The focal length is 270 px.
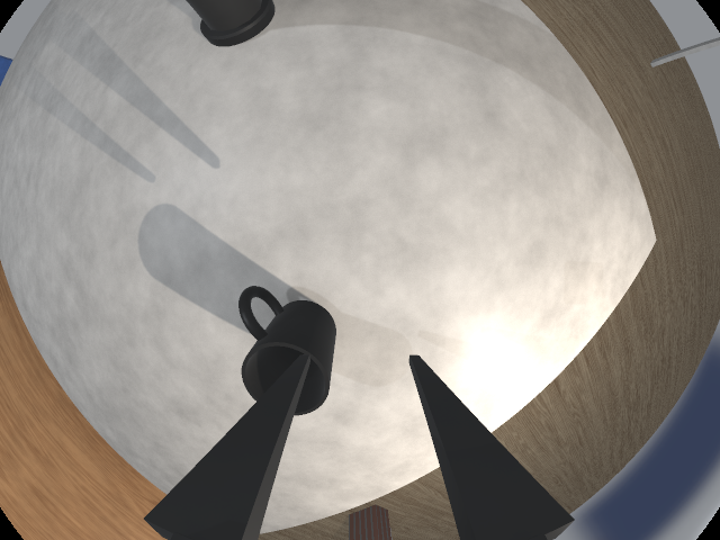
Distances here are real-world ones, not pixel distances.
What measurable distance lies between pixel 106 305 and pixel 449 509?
86.94 inches

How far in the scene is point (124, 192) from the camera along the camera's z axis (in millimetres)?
231

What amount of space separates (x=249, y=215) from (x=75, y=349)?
0.452 metres

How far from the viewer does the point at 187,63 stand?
204 mm

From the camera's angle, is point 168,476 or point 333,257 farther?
point 168,476

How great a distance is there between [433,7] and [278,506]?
0.796 metres

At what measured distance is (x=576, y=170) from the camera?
0.794 ft

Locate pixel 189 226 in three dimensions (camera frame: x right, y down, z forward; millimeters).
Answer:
(-182, -46, 244)

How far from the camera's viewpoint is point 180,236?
9.69 inches

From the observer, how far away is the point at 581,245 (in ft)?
0.857

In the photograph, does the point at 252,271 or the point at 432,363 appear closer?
the point at 252,271

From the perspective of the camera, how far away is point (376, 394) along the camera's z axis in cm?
28.8

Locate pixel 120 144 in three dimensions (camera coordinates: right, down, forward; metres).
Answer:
(-0.305, -0.160, 0.218)

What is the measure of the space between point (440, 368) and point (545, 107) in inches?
13.36

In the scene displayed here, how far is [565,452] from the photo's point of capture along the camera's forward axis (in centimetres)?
126.8

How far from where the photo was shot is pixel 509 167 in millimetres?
242

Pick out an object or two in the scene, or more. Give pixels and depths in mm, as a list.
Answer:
- mug (290, 331): 190 mm
